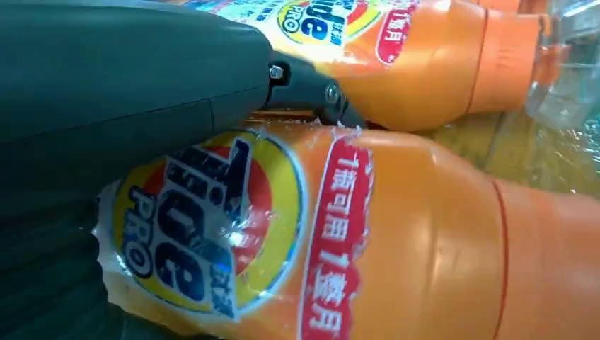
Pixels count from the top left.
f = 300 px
Measured from the camera, the point at x=468, y=294 is 0.08 m away.
